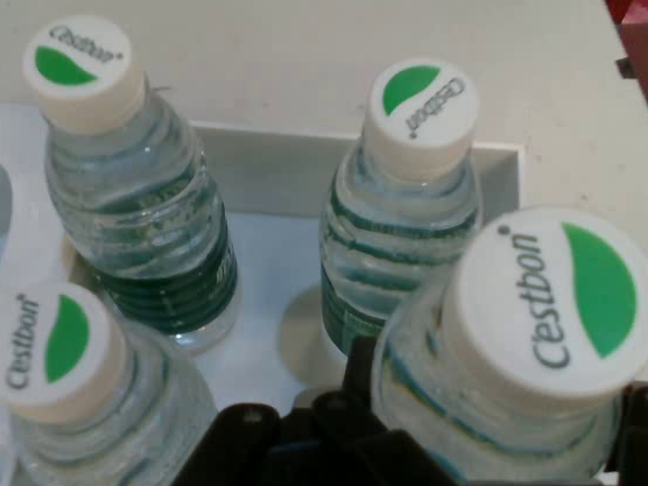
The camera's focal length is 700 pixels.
1. i need the depth for point (452, 211)
Tell me briefly.
Close to 229mm.
2. i need the depth for point (55, 437)
Tell me briefly.
Close to 183mm.
3. i need the depth for point (260, 114)
Tell me briefly.
Close to 435mm.
